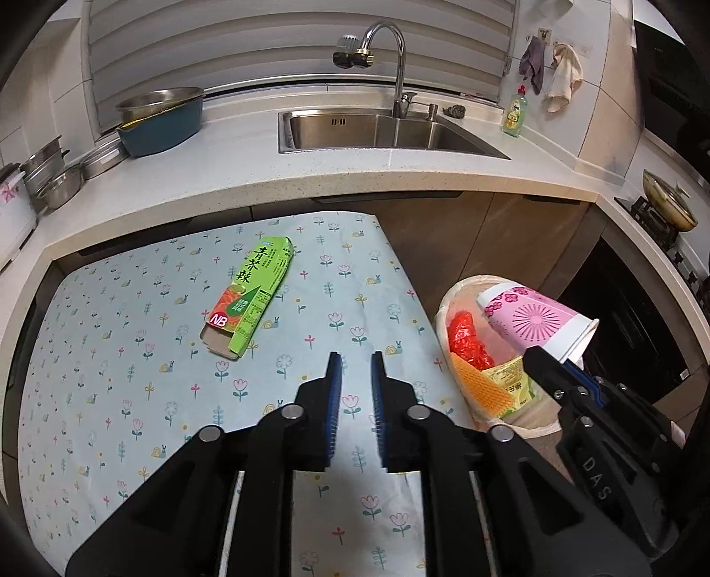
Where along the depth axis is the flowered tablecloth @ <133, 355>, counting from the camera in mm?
245mm

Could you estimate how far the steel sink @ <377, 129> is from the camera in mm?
806mm

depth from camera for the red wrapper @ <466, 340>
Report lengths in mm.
388mm

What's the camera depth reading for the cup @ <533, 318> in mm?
152mm

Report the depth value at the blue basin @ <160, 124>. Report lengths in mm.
459mm

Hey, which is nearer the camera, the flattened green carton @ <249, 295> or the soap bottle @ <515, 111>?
the flattened green carton

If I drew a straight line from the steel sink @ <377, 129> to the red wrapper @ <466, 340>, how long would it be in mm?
746mm

